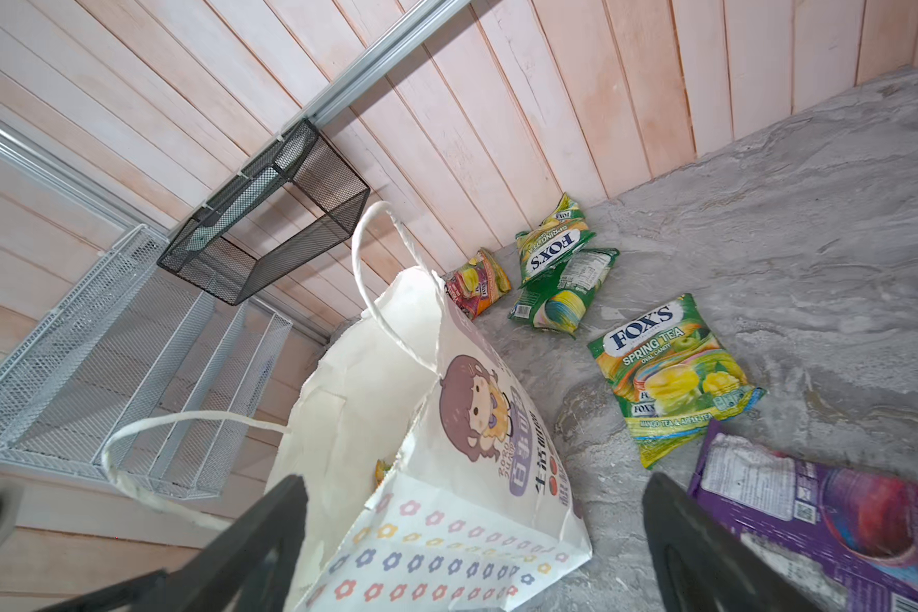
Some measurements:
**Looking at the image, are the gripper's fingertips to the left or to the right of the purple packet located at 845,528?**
left

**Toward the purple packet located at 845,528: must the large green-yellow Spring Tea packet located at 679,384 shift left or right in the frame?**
right

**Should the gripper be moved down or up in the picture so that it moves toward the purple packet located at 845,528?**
down

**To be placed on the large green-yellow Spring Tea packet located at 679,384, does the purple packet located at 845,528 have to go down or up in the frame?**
up

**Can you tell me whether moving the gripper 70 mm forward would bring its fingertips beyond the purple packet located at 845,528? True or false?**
false

